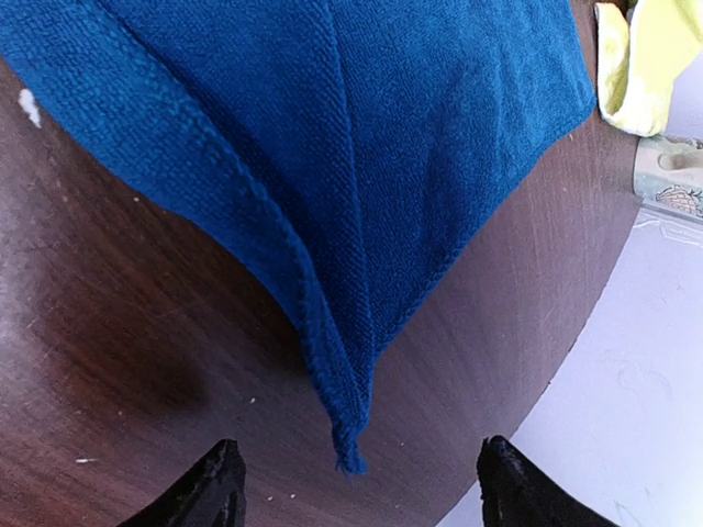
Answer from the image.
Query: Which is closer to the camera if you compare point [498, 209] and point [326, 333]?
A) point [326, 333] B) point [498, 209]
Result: A)
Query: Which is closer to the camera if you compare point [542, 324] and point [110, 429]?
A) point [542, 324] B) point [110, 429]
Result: B)
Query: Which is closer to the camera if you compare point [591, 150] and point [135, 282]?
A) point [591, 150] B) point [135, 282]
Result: B)
